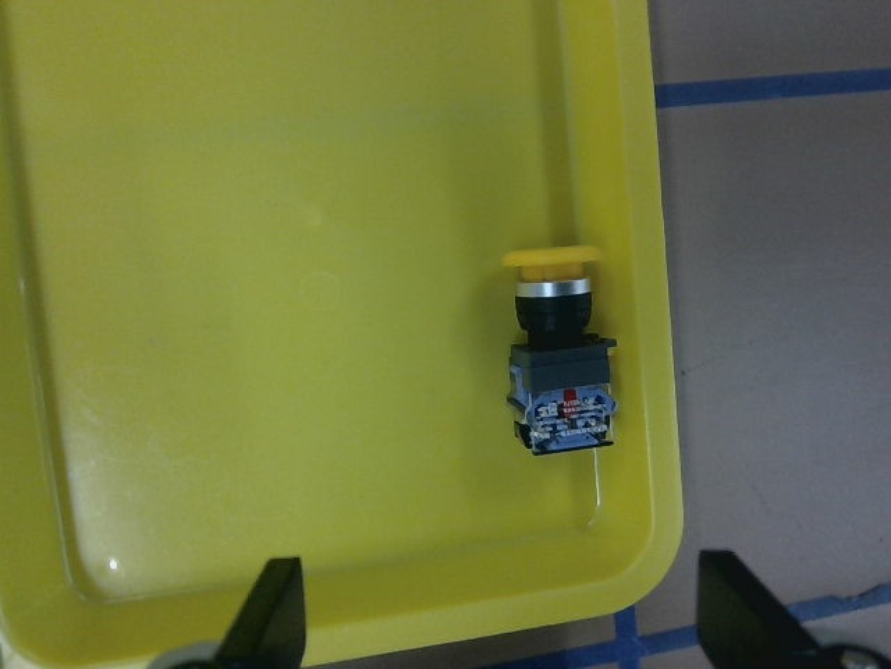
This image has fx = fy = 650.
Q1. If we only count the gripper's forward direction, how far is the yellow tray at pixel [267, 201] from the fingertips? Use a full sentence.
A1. The approach depth from the fingertips to the yellow tray at pixel [267, 201] is about 101 millimeters.

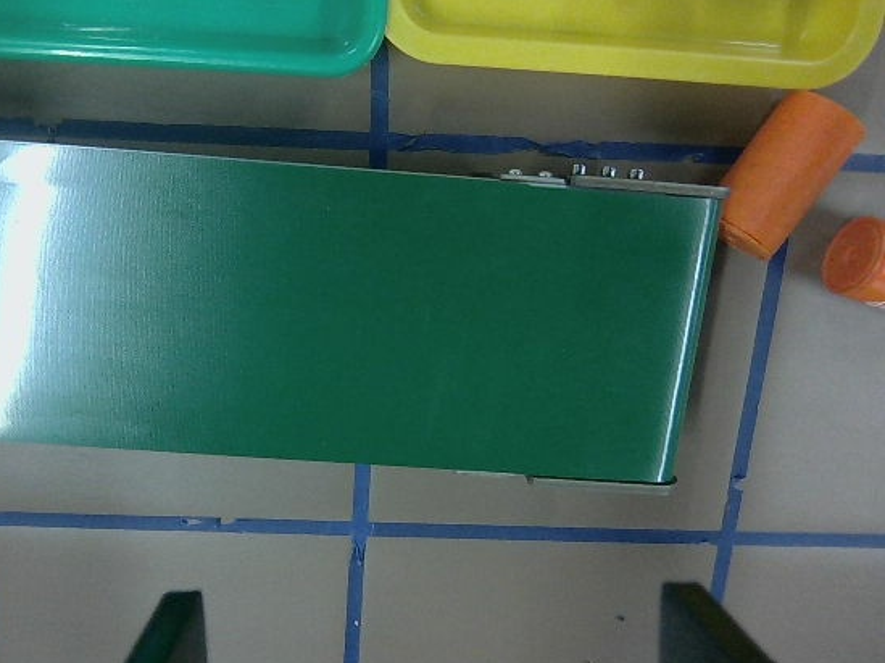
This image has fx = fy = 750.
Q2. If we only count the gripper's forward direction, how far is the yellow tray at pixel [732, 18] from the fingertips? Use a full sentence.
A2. The approach depth from the fingertips to the yellow tray at pixel [732, 18] is about 268 millimeters.

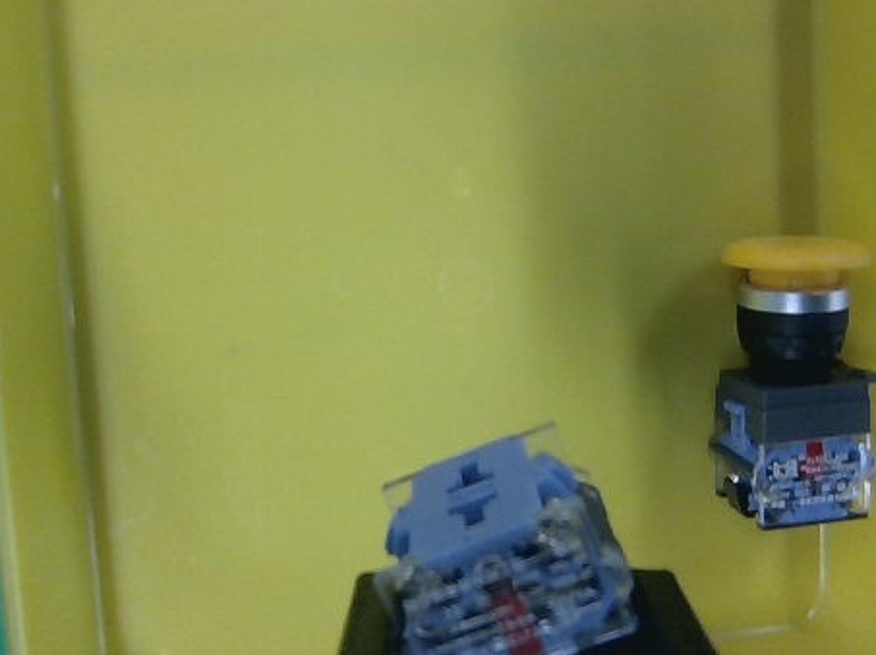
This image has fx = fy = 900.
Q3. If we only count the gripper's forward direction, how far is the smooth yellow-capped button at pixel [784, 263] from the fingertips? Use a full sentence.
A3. The approach depth from the fingertips to the smooth yellow-capped button at pixel [784, 263] is about 86 millimeters.

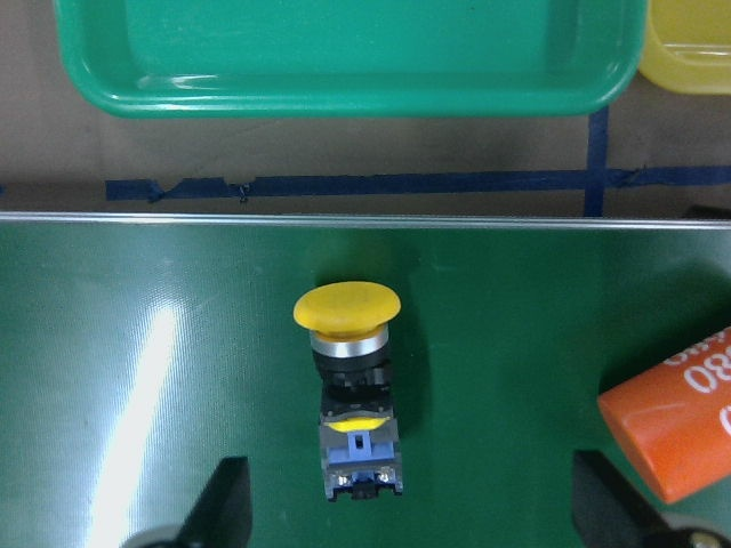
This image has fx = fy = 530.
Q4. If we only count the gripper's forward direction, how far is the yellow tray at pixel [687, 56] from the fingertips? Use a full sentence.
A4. The approach depth from the fingertips to the yellow tray at pixel [687, 56] is about 97 millimeters.

